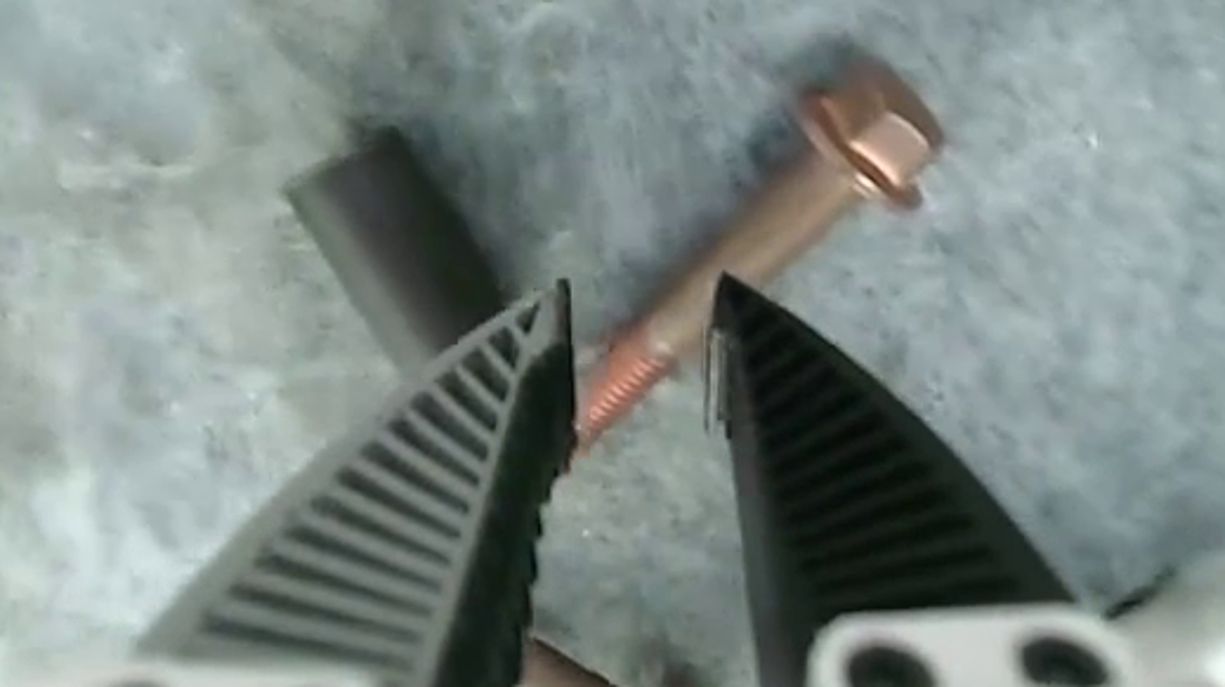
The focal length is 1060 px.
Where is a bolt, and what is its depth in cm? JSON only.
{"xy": [758, 232], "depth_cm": 14.7}
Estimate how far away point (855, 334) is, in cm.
15.5
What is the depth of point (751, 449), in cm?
10.3
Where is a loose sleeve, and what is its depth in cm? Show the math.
Position in the image: (390, 241)
Opposite edges: (341, 283), (456, 208)
Span in pixels = √((456 - 341)² + (283 - 208)²) = 137 px
True span ≈ 2.0 cm
Distance = focal length · true span / span in pixels = 1060 · 2.0 / 137 = 15.5 cm
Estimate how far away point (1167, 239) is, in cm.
14.3
